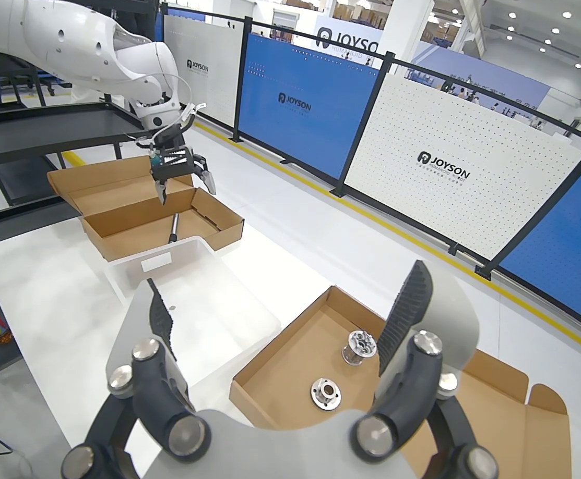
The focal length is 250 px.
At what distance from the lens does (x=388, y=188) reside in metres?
2.014

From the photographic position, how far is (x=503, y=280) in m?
1.815

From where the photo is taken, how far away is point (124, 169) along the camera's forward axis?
30.27 inches

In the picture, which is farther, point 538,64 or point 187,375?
point 538,64

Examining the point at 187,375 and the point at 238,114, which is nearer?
the point at 187,375

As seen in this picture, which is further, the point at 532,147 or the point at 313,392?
the point at 532,147

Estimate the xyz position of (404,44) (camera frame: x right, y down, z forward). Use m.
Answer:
(1.304, -2.241, 2.875)

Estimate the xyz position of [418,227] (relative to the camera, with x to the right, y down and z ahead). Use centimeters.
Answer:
(101.2, -7.5, 199.9)

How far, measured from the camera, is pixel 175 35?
9.087 feet

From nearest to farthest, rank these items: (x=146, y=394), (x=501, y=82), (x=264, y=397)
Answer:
(x=146, y=394) → (x=264, y=397) → (x=501, y=82)

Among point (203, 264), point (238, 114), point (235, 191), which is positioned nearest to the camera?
point (203, 264)

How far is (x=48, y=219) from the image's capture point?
879 millimetres

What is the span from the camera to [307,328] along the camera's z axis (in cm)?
53.8

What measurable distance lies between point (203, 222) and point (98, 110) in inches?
22.76

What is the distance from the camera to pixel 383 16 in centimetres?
383.4

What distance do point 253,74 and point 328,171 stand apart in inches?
46.54

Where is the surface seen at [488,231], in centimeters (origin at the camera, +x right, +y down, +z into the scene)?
(136.9, -4.9, 170.0)

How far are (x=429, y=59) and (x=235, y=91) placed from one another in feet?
10.449

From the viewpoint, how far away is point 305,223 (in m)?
1.884

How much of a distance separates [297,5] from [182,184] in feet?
17.264

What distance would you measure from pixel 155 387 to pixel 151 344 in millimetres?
15

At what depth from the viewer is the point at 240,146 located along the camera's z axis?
2.802 meters

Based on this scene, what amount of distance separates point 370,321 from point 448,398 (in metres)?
0.502
